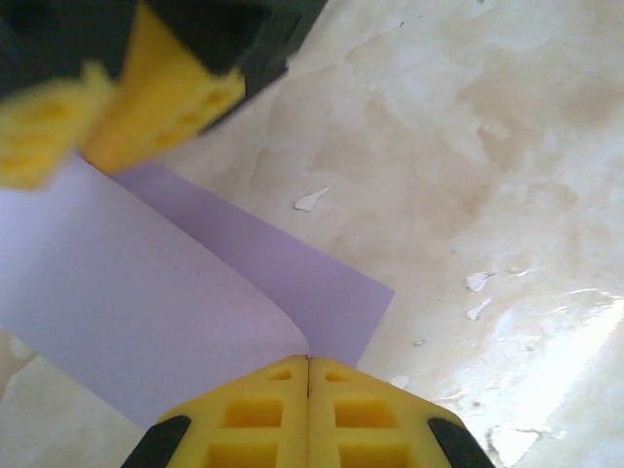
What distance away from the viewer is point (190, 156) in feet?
0.559

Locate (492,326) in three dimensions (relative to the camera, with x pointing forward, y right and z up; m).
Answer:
(0.141, 0.069, -0.033)

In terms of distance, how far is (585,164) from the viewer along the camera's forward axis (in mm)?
145

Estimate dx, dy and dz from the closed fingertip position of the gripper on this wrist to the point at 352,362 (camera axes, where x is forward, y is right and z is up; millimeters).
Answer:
(53, 17, -13)

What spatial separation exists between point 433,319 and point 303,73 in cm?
11.7

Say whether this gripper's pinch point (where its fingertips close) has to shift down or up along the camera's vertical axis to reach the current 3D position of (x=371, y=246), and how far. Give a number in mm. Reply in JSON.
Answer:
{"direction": "up", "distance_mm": 31}

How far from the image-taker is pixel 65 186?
0.178 m

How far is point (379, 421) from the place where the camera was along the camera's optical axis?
0.239 ft

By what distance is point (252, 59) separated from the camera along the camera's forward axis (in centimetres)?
8.4

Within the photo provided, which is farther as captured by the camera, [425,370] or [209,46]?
[425,370]

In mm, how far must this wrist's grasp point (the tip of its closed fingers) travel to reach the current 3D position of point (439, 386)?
70

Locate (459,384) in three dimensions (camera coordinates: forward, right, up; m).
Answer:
(0.139, 0.056, -0.054)

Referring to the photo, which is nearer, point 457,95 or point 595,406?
point 595,406

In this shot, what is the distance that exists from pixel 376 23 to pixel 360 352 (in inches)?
5.50

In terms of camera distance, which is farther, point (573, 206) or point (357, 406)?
point (573, 206)

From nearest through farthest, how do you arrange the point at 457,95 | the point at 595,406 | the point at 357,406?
the point at 357,406 → the point at 595,406 → the point at 457,95

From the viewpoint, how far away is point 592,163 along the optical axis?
0.144 metres

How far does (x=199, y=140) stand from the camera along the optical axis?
17.1 centimetres

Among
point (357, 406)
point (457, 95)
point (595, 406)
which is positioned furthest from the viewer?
point (457, 95)

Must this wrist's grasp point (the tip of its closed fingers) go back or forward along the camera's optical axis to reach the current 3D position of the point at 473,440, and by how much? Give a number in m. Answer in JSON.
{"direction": "back", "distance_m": 0.035}

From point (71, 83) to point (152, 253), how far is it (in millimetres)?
113

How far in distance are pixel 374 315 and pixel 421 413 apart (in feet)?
0.270

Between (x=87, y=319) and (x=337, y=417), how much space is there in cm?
13.7

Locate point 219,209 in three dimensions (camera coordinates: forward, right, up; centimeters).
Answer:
(16.4, -3.7, 1.2)

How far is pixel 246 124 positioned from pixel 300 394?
0.418 feet

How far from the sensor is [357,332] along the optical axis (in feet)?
0.484

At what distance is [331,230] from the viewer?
15.6cm
